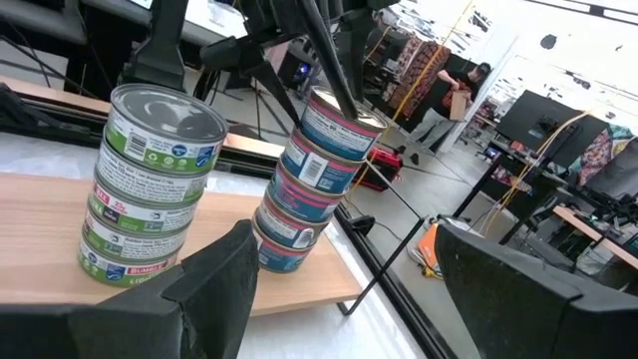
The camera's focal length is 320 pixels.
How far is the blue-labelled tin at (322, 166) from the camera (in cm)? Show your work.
Actual span ~ 7.8 cm
Endpoints: (285, 148), (351, 180)
Apparent span = sqrt((351 - 285)**2 + (180 - 148)**2) = 73 px
Distance from the camera = focal length * actual span / apparent span = 320 * 7.8 / 73 = 34.2 cm
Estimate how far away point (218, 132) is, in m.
0.252
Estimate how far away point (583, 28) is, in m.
4.262
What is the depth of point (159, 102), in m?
0.246
